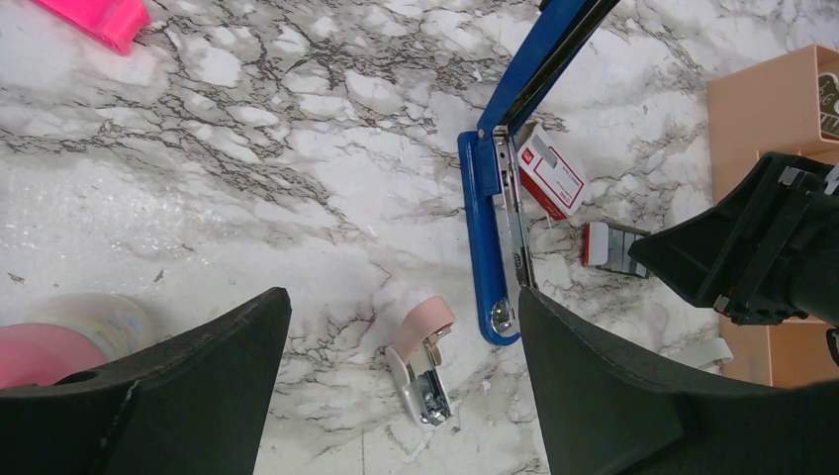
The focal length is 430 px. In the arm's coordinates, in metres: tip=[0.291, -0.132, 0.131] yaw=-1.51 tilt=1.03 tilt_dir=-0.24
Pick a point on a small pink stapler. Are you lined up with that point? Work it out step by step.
Small pink stapler: pixel (112, 20)
Going straight down, the gripper lands at: (321, 289)
Error right in the image ≈ -0.106 m
Error up in the image ≈ 0.128 m
Image right, in the arm's axes = (cos(yaw), sin(yaw)) = (cos(-1.51), sin(-1.51)) = (0.061, -0.998)
Image up, in the arm's axes = (-sin(yaw), cos(yaw)) = (0.998, 0.061)
Move = error right × image right + error up × image up = -0.106 × (0.061, -0.998) + 0.128 × (0.998, 0.061) = (0.121, 0.114) m
New position = tip + move = (0.291, -0.132) + (0.121, 0.114) = (0.412, -0.018) m
Length of the move = √(0.121² + 0.114²) = 0.166 m
Lined up (within 0.02 m)? 0.166 ≥ 0.02, so no
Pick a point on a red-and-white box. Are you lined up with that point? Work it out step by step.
Red-and-white box: pixel (554, 182)
Going straight down, the gripper lands at: (321, 289)
Error right in the image ≈ 0.167 m
Error up in the image ≈ 0.078 m
Image right, in the arm's axes = (cos(yaw), sin(yaw)) = (cos(-1.51), sin(-1.51)) = (0.061, -0.998)
Image up, in the arm's axes = (-sin(yaw), cos(yaw)) = (0.998, 0.061)
Move = error right × image right + error up × image up = 0.167 × (0.061, -0.998) + 0.078 × (0.998, 0.061) = (0.088, -0.162) m
New position = tip + move = (0.291, -0.132) + (0.088, -0.162) = (0.379, -0.294) m
Length of the move = √(0.088² + (-0.162)²) = 0.184 m
Lined up (within 0.02 m)? 0.184 ≥ 0.02, so no
